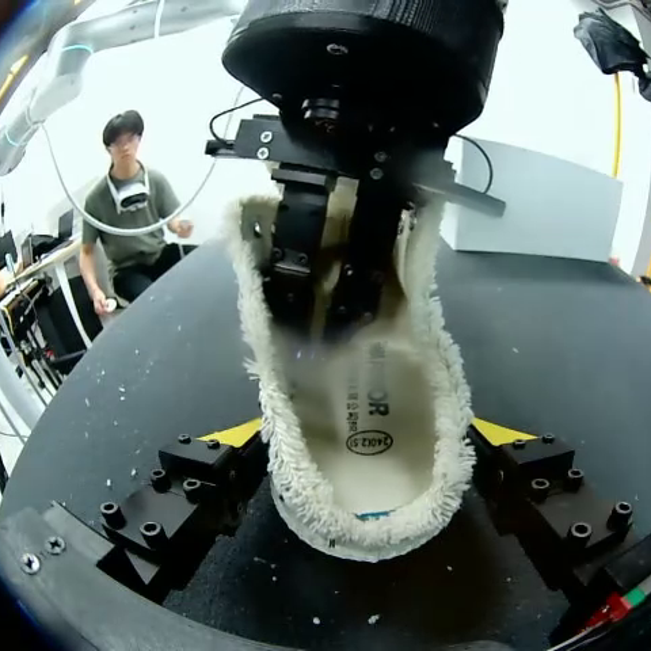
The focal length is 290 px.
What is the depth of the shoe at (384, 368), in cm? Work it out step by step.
Actual size ≈ 7.3 cm
Opposite edges: (260, 387), (460, 357)
Size in pixels = √((460 - 260)² + (387 - 357)²) = 202 px
Depth = focal length · actual size / size in pixels = 290 · 7.3 / 202 = 10.5 cm
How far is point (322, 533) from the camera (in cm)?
6.7
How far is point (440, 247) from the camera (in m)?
0.343
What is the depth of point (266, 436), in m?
0.088
